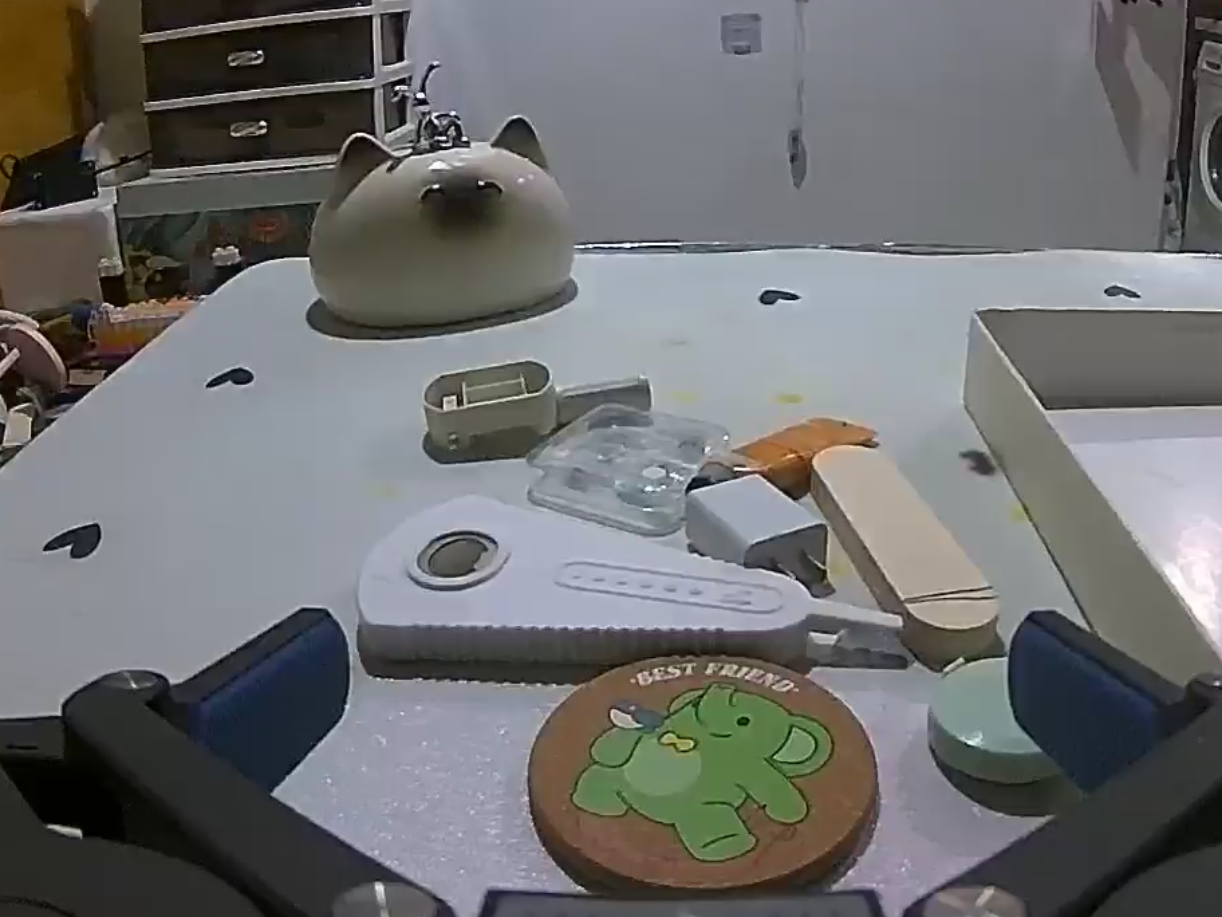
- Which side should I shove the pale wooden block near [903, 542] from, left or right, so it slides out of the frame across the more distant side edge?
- Right.
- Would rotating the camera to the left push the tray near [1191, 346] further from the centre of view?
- Yes.
